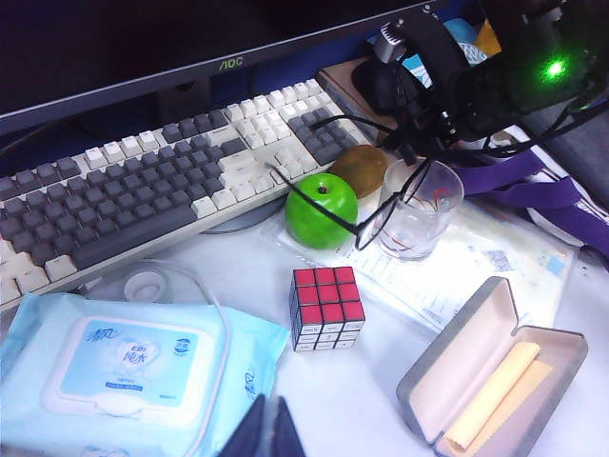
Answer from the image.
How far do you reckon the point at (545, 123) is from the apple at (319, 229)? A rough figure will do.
0.33 m
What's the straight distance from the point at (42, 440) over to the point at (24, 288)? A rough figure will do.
0.13 m
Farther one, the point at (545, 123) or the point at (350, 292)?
the point at (545, 123)
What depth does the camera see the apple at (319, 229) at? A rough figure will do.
0.44 m
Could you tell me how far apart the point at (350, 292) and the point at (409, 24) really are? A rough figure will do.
0.25 m
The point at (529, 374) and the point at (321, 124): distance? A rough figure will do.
0.36 m
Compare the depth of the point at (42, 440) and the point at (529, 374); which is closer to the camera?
the point at (42, 440)
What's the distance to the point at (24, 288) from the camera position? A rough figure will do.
0.38 m
